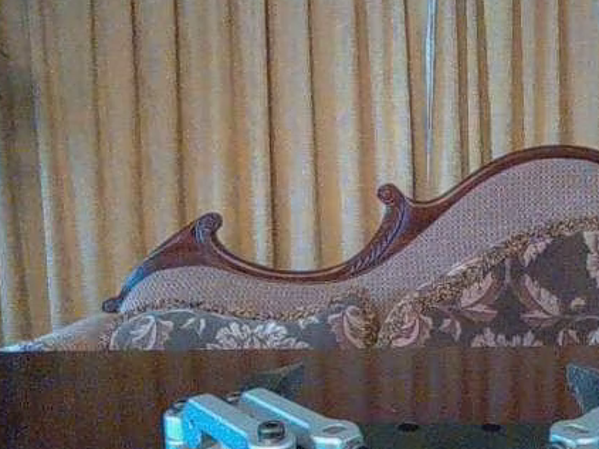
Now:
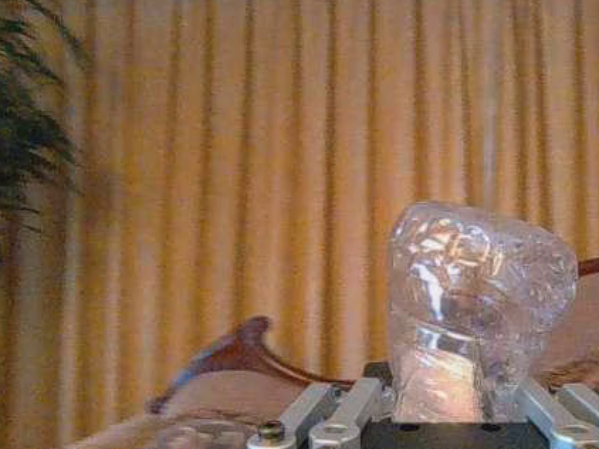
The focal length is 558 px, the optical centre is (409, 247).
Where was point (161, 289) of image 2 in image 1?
[98, 197]
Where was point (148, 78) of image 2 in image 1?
out of view
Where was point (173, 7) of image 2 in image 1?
out of view
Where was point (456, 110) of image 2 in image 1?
[396, 8]
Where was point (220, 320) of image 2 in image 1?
[164, 227]
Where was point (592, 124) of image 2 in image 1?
[528, 24]
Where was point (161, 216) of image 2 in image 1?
[91, 122]
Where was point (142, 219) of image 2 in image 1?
[71, 125]
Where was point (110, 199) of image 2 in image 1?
[32, 104]
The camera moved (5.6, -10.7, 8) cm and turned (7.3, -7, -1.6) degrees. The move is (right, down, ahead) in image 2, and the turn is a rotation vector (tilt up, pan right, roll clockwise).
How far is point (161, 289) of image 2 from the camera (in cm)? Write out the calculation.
In image 1: (98, 197)
Lens distortion: small
With the camera's turn undone = (98, 197) rotated by (-7.3, 7, 1.6) degrees = (184, 262)
Parallax in y = 262 − 289 = -27 px
Pixels from centre = 262 − 247 = 15 px
Depth = (focal length × move down − pixels from centre × move ahead) ÷ parallax = (558 × (-10.7) − 15 × 8) ÷ (-27) = (-5970.6 − 120) ÷ (-27) = -6090.6 ÷ (-27) = 225.6 cm
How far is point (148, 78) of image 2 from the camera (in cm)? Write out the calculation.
In image 1: out of view, so can't triangulate
Depth by eye ≈ 229.1 cm
